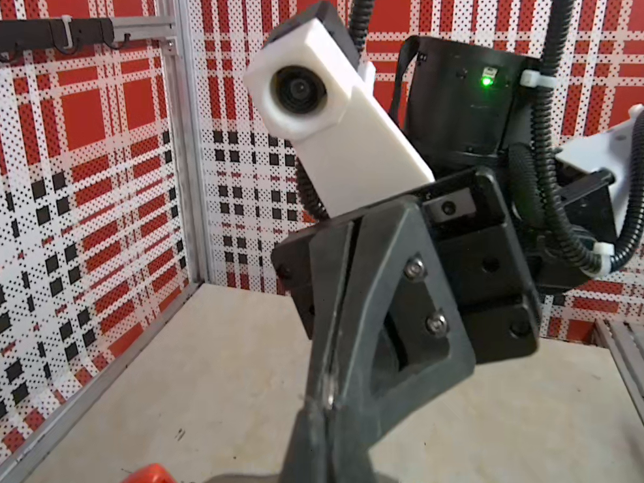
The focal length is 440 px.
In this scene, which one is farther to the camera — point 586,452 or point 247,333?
point 247,333

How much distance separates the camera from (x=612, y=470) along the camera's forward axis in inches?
21.00

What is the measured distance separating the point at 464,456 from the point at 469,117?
451 millimetres

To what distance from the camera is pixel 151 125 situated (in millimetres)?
736

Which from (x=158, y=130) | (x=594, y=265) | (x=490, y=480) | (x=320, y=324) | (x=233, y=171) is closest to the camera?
(x=320, y=324)

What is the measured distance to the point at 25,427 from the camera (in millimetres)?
625

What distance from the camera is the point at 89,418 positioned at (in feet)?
2.005

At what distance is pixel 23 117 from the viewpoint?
51.9 cm

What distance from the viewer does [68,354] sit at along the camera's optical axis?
673 millimetres

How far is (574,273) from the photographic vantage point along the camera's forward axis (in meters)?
0.252

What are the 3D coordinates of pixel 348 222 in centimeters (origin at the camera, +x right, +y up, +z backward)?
(1.1, 0.8, -17.7)

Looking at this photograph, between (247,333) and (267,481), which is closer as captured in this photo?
(267,481)

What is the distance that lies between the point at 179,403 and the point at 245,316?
0.614 feet

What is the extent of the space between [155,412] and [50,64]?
1.449 feet

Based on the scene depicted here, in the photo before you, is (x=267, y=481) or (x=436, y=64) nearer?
(x=267, y=481)

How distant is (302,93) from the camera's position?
159mm

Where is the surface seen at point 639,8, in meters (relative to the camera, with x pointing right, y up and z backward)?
(0.427, 0.294, -0.554)

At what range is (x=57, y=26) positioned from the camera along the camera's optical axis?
0.487 m

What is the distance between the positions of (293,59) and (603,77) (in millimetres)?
635

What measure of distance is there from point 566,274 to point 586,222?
0.118 feet

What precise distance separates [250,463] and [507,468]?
0.976ft

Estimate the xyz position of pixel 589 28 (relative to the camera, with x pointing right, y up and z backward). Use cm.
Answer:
(37.3, 27.9, -57.9)

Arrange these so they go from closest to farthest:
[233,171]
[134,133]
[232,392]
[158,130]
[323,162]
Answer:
[323,162] → [232,392] → [134,133] → [158,130] → [233,171]
